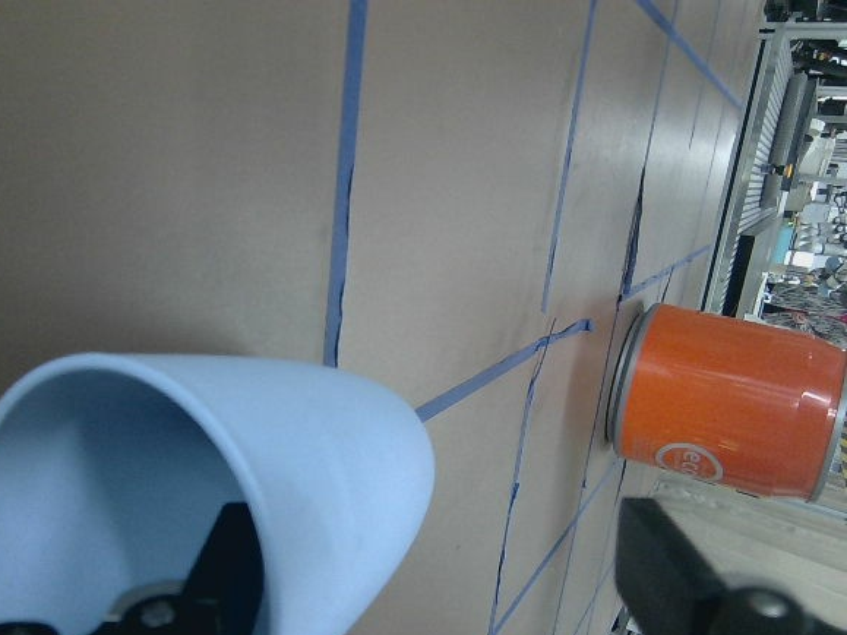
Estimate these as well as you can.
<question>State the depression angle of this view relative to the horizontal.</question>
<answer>27°</answer>
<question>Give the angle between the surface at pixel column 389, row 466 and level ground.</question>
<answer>31°</answer>
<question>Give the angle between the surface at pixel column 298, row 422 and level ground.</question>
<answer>52°</answer>
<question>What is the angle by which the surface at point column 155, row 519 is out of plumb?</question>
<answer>72°</answer>
